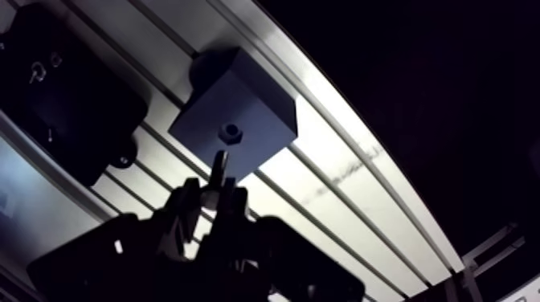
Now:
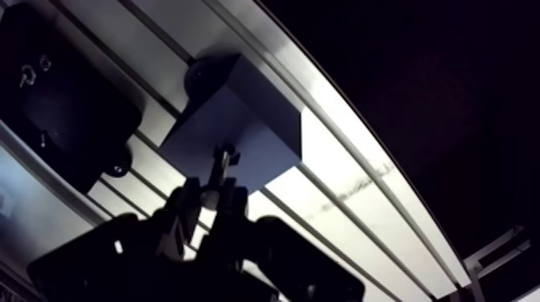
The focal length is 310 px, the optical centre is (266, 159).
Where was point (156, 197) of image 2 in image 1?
[160, 188]
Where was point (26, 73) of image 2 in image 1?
[36, 70]
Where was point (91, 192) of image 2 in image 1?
[95, 185]
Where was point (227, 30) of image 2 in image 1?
[228, 26]
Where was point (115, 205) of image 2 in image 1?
[119, 197]
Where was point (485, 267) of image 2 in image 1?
[481, 265]
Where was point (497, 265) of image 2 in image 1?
[492, 263]
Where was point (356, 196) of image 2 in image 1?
[348, 179]
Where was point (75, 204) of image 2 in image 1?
[79, 199]
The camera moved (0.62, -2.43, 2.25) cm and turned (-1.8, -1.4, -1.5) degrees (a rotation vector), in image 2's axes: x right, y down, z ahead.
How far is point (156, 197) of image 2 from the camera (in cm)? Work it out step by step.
Same point in image 1: (160, 188)
Lens distortion: too large to triangulate
Depth by eye ≈ 34.7 cm
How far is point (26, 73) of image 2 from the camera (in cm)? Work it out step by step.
Same point in image 1: (36, 70)
Lens distortion: too large to triangulate
Depth by eye ≈ 25.0 cm
